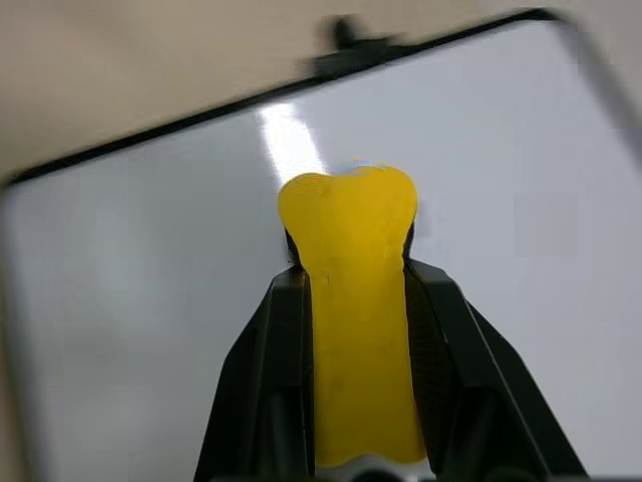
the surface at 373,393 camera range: 8 cm
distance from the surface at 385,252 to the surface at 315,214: 2 cm
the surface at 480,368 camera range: 6 cm
